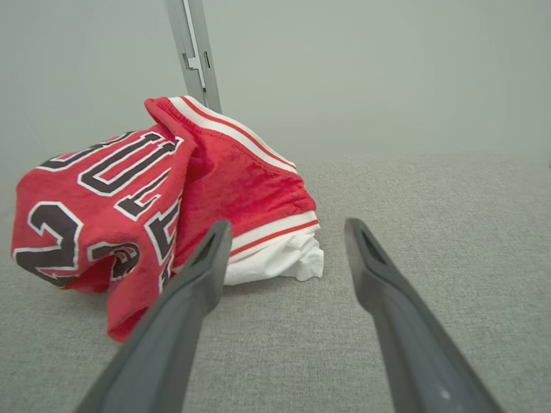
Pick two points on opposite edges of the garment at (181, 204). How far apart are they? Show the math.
Actual size ~ 21.0 cm
Edge pixels: (14, 259), (295, 168)
Size in pixels = sqrt((295 - 14)**2 + (259 - 168)**2) = 295 px
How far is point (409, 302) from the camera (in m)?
0.07
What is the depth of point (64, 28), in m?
0.64
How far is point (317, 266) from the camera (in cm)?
22.7
